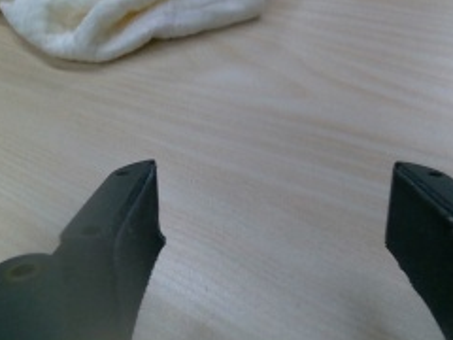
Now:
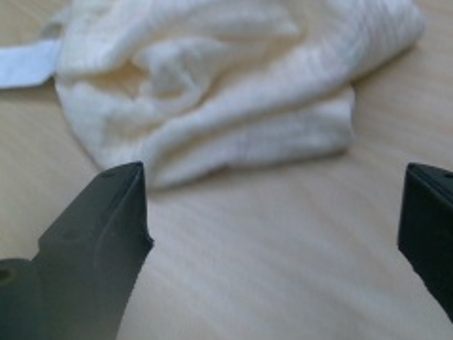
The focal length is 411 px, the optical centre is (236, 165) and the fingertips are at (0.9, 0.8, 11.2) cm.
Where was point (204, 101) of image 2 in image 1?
out of view
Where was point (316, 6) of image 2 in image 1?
out of view
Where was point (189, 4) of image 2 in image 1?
out of view
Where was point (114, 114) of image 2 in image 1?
[53, 1]
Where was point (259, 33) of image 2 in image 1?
out of view
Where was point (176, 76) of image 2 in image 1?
out of view
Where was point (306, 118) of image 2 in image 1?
out of view
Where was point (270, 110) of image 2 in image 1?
out of view
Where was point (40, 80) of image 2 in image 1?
out of view
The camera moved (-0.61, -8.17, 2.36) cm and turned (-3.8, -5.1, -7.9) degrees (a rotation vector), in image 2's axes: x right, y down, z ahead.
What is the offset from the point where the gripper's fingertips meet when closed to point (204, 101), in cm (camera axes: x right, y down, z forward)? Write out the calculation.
Match in image 1: out of view, so can't triangulate
Depth by eye: about 18.0 cm
Right of the camera = (x - centre x) * depth / focal length = (204 - 236) * 18.0 / 411 = -1.4 cm
Down from the camera = (y - centre y) * depth / focal length = (101 - 165) * 18.0 / 411 = -2.8 cm
Offset = (right, down, depth) - fingertips = (-1.4, -2.8, 18.0) - (0.9, 0.8, 11.2) = (-2.3, -3.6, 6.8) cm
Between the fingers? no
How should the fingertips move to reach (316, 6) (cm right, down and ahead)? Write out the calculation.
Match in image 1: out of view, so can't triangulate
Depth by eye: about 18.1 cm
Right of the camera = (x - centre x) * depth / focal length = (316 - 236) * 18.1 / 411 = 3.5 cm
Down from the camera = (y - centre y) * depth / focal length = (6 - 165) * 18.1 / 411 = -7.0 cm
Offset = (right, down, depth) - fingertips = (3.5, -7.0, 18.1) - (0.9, 0.8, 11.2) = (2.6, -7.8, 6.9) cm
Between the fingers? no
